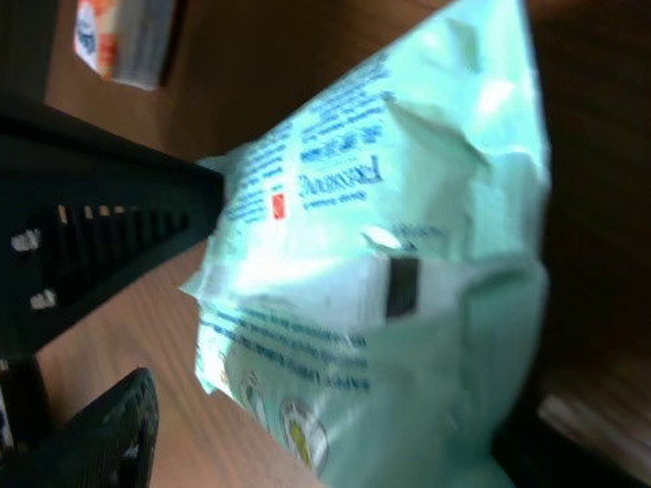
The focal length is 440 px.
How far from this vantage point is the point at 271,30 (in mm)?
138

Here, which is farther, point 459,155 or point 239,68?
point 239,68

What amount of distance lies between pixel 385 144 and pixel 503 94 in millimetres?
20

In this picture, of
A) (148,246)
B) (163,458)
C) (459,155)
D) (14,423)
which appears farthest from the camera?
(14,423)

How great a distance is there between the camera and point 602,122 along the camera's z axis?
0.264 feet

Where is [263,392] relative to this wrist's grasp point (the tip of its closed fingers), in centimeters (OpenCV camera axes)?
(-0.6, 0.0, 0.8)

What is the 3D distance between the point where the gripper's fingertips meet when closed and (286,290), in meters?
0.02

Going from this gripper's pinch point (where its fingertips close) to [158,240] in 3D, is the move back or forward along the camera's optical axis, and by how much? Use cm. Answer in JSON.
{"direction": "forward", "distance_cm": 4.0}

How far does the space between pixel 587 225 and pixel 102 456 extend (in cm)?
9.2

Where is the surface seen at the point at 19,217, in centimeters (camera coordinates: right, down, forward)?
(-7.6, -0.7, 10.2)

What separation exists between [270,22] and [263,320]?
3.73 inches

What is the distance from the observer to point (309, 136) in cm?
9.7

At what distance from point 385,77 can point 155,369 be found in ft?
0.59

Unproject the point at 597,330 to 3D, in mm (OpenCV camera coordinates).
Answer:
(48, 15, 83)

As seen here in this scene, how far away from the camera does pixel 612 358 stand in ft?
0.27

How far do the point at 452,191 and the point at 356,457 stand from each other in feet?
0.16

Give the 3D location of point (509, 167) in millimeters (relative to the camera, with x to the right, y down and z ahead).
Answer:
(29, -12, 73)

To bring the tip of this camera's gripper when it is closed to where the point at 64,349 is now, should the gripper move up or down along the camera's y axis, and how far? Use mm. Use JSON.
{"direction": "down", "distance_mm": 45}

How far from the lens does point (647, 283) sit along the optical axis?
0.08m

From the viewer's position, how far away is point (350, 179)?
8.6cm

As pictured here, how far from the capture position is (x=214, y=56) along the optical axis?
0.524 feet

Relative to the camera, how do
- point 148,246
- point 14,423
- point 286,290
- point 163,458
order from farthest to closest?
1. point 14,423
2. point 163,458
3. point 148,246
4. point 286,290

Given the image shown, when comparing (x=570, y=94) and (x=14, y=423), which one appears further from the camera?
(x=14, y=423)

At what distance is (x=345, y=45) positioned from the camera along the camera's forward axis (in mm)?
118

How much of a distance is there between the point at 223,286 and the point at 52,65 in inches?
11.11

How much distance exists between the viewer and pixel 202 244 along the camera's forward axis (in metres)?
0.17
